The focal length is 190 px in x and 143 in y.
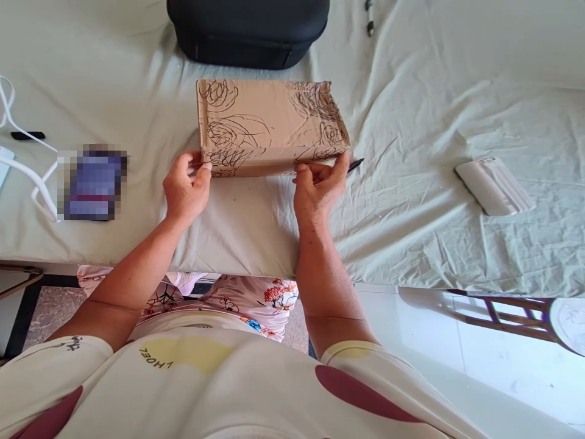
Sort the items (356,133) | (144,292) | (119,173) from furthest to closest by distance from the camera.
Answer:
(356,133) > (119,173) > (144,292)

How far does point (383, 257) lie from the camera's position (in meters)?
0.444

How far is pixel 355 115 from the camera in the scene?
49.1 centimetres

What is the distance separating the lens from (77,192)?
0.228 metres

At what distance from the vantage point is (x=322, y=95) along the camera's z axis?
32.4 centimetres

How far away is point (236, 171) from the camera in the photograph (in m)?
0.323

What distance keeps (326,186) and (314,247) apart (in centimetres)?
12.0

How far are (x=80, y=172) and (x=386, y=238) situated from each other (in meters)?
0.584

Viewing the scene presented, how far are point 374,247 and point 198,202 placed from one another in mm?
341

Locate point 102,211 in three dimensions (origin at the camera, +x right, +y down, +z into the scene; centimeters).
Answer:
(-32.5, -2.1, 24.6)

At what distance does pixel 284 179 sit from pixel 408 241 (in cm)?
27.6

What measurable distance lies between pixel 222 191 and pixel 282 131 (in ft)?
0.487

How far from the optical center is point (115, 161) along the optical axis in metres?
0.262

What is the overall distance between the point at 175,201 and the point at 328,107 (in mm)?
284

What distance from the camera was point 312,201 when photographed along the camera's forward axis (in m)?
0.309

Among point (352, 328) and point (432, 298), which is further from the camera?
point (432, 298)

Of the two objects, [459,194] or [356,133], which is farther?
[459,194]

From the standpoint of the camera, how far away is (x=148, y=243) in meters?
0.219

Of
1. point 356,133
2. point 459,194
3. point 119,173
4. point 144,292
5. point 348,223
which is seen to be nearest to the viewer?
point 144,292

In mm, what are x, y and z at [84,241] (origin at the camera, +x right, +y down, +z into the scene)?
(-318, 46, 209)

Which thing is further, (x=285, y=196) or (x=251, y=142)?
(x=285, y=196)

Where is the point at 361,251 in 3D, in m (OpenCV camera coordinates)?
(0.111, 0.076, 0.423)

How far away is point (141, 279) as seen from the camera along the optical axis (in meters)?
0.211
